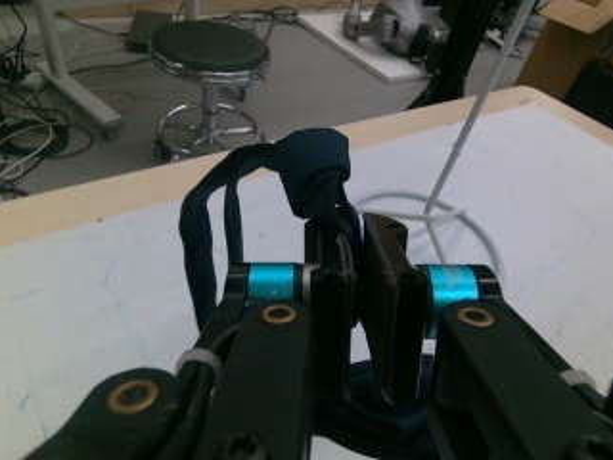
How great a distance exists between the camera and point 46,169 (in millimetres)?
1291

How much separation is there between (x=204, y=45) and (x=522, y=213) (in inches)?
38.54

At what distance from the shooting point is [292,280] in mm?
86

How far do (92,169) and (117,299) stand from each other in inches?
48.27

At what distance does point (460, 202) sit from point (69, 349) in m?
0.336

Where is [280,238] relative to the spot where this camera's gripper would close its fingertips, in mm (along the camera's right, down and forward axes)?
(-31, -1, 209)

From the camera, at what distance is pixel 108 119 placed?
1.422 m

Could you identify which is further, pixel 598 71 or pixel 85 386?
pixel 598 71

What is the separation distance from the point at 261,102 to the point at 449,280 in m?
1.867

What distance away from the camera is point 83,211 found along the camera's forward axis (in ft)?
1.092

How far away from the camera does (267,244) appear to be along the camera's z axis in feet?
1.035

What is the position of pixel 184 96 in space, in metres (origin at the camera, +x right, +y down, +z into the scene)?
(-0.508, -0.556, 1.741)

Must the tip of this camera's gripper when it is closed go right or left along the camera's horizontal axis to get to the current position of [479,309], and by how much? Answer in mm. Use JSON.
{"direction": "right", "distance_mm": 19}

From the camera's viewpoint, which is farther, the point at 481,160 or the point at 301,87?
the point at 301,87

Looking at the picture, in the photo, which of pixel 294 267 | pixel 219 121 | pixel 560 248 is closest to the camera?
pixel 294 267

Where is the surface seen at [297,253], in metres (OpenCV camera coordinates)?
(-0.007, 0.018, 0.313)

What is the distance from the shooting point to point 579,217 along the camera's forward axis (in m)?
0.408

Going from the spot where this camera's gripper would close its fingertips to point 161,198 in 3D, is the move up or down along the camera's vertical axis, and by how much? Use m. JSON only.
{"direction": "up", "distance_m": 0.035}

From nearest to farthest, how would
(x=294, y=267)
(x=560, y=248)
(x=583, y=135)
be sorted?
(x=294, y=267) → (x=560, y=248) → (x=583, y=135)

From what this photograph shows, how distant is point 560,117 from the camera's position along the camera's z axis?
58.0cm

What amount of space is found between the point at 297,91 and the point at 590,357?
1873 mm

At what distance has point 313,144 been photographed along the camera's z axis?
0.354ft

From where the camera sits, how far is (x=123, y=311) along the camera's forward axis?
0.839ft

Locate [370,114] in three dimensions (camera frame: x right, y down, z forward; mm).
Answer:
(299, -541, 1938)

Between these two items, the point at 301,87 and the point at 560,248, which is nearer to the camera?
the point at 560,248

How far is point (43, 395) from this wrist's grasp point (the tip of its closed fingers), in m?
0.194

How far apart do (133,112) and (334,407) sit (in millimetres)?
1720
